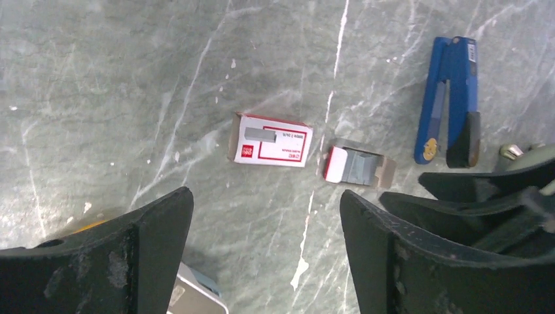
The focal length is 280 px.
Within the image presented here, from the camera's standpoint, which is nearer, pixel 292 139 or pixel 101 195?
pixel 101 195

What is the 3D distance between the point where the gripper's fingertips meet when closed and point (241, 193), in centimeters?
10.3

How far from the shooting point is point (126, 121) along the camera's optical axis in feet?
0.624

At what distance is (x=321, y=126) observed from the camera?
273 millimetres

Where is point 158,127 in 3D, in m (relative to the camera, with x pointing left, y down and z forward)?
(0.084, -0.023, 0.201)

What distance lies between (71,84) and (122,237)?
0.138 m

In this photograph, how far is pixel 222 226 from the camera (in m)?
0.246

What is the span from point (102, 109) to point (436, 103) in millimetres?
346

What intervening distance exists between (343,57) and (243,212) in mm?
173

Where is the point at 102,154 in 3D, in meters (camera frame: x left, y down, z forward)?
(0.117, -0.003, 0.188)

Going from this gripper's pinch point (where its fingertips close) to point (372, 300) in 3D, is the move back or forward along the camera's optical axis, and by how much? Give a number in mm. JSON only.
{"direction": "back", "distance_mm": 53}

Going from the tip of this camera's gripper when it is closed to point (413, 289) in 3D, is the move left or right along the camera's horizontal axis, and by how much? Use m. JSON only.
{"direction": "right", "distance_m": 0.039}

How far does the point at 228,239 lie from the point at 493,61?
0.439 m

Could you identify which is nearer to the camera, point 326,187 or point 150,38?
point 150,38

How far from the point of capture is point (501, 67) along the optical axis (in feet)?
1.365

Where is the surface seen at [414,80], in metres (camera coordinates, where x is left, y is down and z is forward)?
(-0.160, -0.091, 0.326)

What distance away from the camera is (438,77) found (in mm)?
331

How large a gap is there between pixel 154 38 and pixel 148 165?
3.44 inches

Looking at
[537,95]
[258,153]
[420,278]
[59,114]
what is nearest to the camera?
[420,278]

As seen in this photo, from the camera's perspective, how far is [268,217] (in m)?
0.269

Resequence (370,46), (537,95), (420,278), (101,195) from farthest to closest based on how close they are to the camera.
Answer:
(537,95), (370,46), (101,195), (420,278)

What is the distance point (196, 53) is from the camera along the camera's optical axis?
202 millimetres

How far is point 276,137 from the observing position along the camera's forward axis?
0.233 m

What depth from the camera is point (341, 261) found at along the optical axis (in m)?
0.339

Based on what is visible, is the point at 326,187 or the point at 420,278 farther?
the point at 326,187

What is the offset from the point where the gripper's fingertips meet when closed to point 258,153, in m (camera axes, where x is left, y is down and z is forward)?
(0.008, -0.022, 0.080)

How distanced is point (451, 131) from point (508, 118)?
0.785 ft
